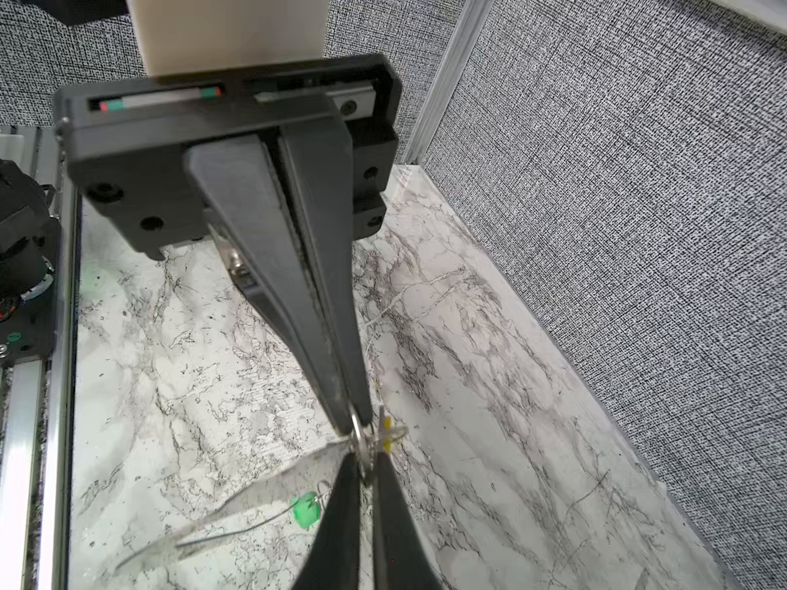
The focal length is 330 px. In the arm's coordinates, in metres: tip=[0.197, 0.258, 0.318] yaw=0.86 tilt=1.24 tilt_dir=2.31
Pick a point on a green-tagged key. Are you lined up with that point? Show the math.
Green-tagged key: at (307, 510)
Spot straight below the gripper: (258, 571)
Offset right in the image ≈ 0.039 m
Offset up in the image ≈ 0.047 m
Image right, in the arm's axes = (cos(yaw), sin(yaw)) = (cos(0.86), sin(0.86)) = (0.652, 0.758)
Image up, in the arm's axes = (-sin(yaw), cos(yaw)) = (-0.758, 0.652)
Move = offset right × image right + offset up × image up = 0.039 × (0.652, 0.758) + 0.047 × (-0.758, 0.652) = (-0.010, 0.060) m
New position = tip + move = (0.197, 0.258) + (-0.010, 0.060) = (0.187, 0.318) m
Distance to move = √((-0.010)² + 0.060²) = 0.061 m
Lined up (within 0.02 m)? 0.061 ≥ 0.02, so no
